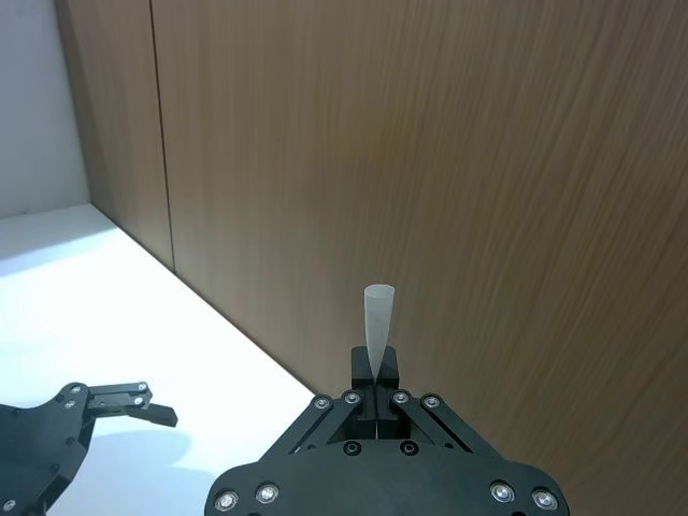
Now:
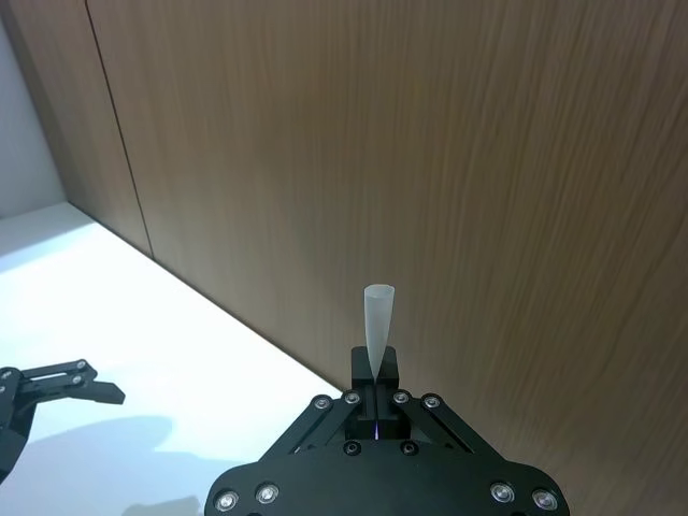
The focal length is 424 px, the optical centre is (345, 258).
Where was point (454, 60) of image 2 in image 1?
[512, 150]
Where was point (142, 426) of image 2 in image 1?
[160, 439]
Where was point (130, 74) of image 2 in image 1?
[185, 100]
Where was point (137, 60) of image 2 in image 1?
[194, 89]
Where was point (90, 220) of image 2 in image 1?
[113, 225]
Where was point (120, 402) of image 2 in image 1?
[173, 425]
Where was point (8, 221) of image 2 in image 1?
[31, 216]
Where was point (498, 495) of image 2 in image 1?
on the gripper
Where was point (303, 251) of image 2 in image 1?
[336, 288]
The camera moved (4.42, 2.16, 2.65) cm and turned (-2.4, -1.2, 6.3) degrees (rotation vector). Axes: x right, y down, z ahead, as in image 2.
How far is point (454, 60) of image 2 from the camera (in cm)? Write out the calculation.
Same point in image 1: (512, 150)
Lens distortion: small
Corrected for the turn = (512, 150) rotated by (2.4, 1.2, -6.3) degrees = (510, 111)
Disparity in x = 510 − 454 = 56 px
Pixels from centre = 510 − 345 = 165 px
Depth = (focal length × move right − pixels from centre × move ahead) / disparity = (424 × 4.42 − 165 × 2.65) / 56 = (1874.08 − 437.25) / 56 = 1436.83 / 56 = 25.7 cm
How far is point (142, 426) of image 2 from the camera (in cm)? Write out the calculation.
Same point in image 1: (160, 439)
Lens distortion: small
Corrected for the turn = (160, 439) rotated by (2.4, 1.2, -6.3) degrees = (193, 435)
Disparity in x = 193 − 142 = 51 px
Pixels from centre = 193 − 345 = -152 px
Depth = (focal length × move right − pixels from centre × move ahead) / disparity = (424 × 4.42 − (-152) × 2.65) / 51 = (1874.08 − (-402.8)) / 51 = 2276.88 / 51 = 44.6 cm
